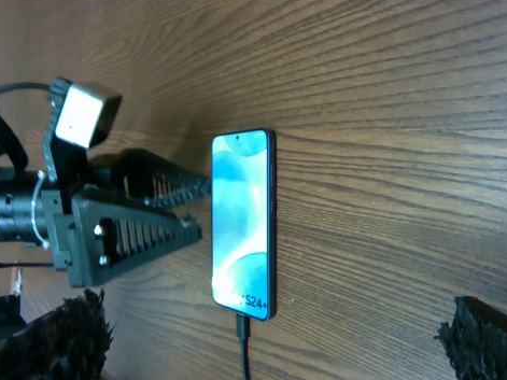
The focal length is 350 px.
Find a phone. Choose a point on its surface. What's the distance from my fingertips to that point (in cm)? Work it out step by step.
Where the fingertips would meet: pixel (284, 313), depth ~ 9.5 cm
Phone: pixel (243, 179), depth ~ 30.0 cm
Ahead = object depth - fingertip depth = 30.0 - 9.5 = 20.5 cm
Right of the fingertips ~ -3.5 cm
Down from the fingertips ~ -4.0 cm
Total distance = sqrt(ahead**2 + right**2 + down**2) = sqrt(20.5**2 + (-3.5)**2 + (-4.0)**2) = 21.2 cm
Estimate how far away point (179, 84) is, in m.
0.38
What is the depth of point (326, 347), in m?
0.26
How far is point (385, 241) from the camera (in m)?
0.23
